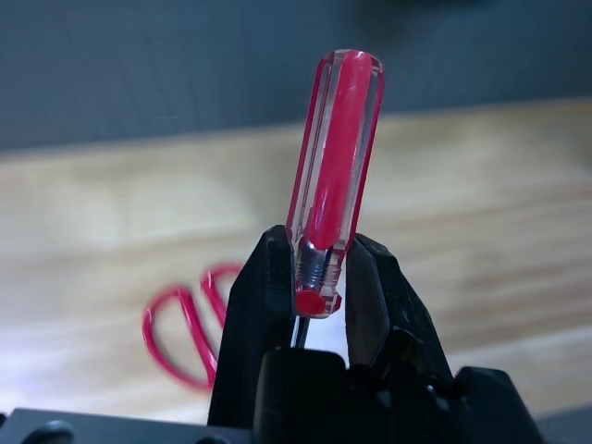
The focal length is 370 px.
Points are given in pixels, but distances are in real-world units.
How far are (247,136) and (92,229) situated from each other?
167mm

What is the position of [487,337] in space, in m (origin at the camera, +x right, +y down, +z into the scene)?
(0.155, 0.090, 0.290)

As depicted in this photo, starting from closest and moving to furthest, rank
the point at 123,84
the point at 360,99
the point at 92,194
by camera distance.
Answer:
the point at 360,99 → the point at 123,84 → the point at 92,194

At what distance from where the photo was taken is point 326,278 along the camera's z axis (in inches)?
4.88

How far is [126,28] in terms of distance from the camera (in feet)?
0.772

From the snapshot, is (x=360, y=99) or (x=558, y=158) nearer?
(x=360, y=99)

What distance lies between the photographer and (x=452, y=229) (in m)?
0.332

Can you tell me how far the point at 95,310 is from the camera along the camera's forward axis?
0.984 ft

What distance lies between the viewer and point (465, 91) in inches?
14.56

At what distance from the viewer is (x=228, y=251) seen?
32.3 cm

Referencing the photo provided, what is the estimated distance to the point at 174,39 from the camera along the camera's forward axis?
9.82 inches

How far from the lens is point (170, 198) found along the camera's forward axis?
347 mm

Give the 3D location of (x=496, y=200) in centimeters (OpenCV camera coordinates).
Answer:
(19.4, -2.3, 34.7)

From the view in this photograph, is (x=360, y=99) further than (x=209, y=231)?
No

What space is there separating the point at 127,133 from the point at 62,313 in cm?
15.9

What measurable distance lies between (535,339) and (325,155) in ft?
0.895

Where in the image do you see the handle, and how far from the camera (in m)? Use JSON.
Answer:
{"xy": [333, 166], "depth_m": 0.123}

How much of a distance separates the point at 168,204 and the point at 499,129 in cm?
34.9
